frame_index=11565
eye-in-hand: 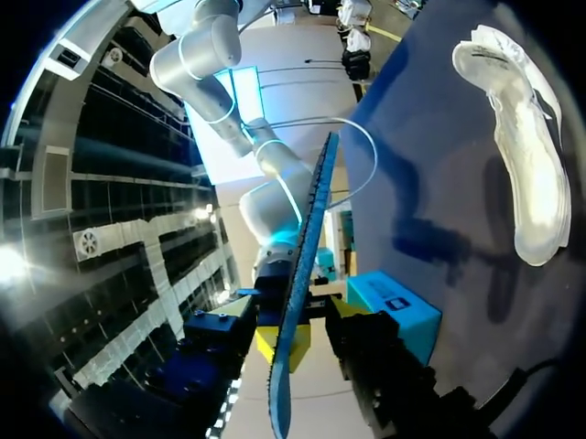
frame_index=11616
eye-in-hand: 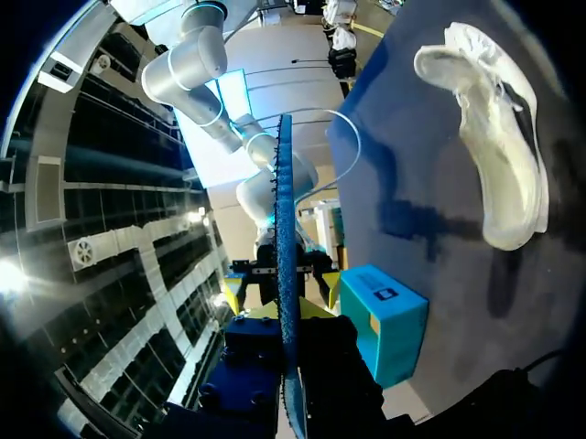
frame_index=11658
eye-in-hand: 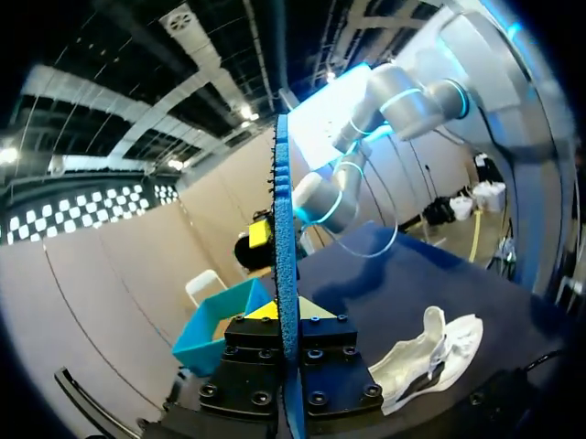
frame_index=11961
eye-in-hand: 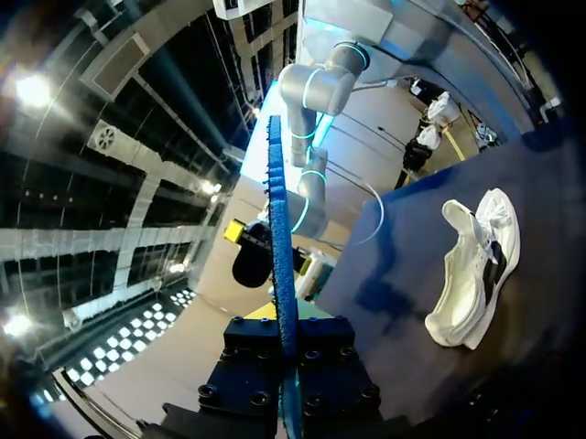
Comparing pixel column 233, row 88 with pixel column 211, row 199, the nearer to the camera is pixel column 233, row 88.
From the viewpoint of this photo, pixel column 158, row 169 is 3.76 m away.
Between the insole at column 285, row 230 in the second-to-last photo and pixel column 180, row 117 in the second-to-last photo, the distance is 5.64 m.
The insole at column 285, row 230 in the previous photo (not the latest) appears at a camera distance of 0.07 m.
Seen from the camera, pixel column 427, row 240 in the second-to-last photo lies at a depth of 1.75 m.
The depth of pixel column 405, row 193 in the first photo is 0.45 m.
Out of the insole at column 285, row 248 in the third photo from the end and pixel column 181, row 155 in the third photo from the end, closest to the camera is the insole at column 285, row 248 in the third photo from the end.
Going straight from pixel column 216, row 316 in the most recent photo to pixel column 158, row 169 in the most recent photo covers 3.65 m.
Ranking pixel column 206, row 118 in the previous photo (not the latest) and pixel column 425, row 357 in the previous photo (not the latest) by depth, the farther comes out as pixel column 206, row 118 in the previous photo (not the latest).
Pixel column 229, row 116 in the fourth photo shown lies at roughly 5.07 m from the camera.
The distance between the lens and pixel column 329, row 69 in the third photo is 4.58 m.
